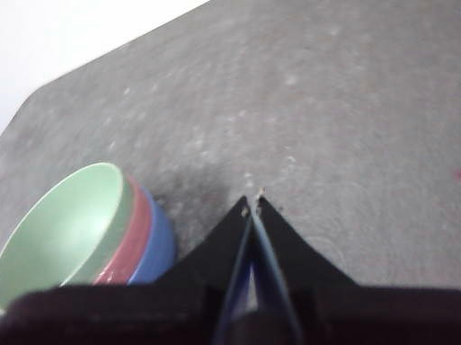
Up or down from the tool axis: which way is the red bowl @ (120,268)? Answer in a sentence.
To aim directly at the red bowl @ (120,268), the end effector must shift, in its own frame, down.
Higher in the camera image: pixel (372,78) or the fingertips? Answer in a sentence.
Pixel (372,78) is higher in the camera image.
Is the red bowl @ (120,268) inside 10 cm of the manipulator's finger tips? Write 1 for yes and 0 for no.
0
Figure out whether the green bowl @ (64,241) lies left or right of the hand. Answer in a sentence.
To center on the green bowl @ (64,241), the arm must translate left.
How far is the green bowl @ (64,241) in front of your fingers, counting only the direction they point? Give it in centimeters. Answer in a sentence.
Along where the gripper points, the separation between its tips and the green bowl @ (64,241) is 24.3 cm.
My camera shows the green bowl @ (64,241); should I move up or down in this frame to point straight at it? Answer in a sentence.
In the wrist camera image, pointing straight at the green bowl @ (64,241) requires the gripper to move down.
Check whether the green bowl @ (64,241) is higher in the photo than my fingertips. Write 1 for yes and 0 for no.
0.
